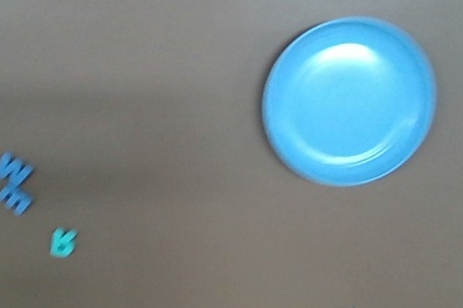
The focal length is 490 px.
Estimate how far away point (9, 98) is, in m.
0.584
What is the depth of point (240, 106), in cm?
58.9
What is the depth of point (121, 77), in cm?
57.9
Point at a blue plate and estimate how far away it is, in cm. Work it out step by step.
Position in the image: (351, 87)
Opposite edges: (263, 101), (434, 101)
Size in the image = 434 - 263 = 171 px
True size: about 20.1 cm
Distance = focal length * true size / size in the image = 490 * 20.1 / 171 = 57.6 cm
